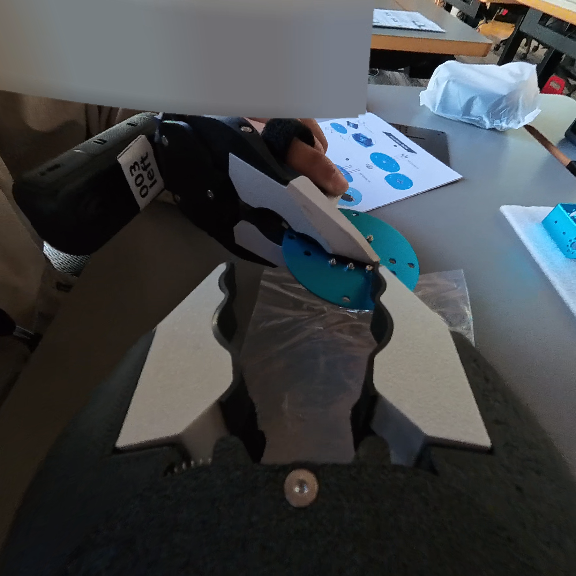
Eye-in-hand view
spatial distance the white bag at pixel (479, 93) to the grey table at pixel (515, 321) - 40.5cm.
distance from camera to the grey table at pixel (515, 321) - 22.8cm.
farther one between the round blue metal disc at pixel (391, 249) and the instruction booklet at pixel (388, 162) - The instruction booklet.
the white bag at pixel (479, 93) z-depth - 42.9cm.
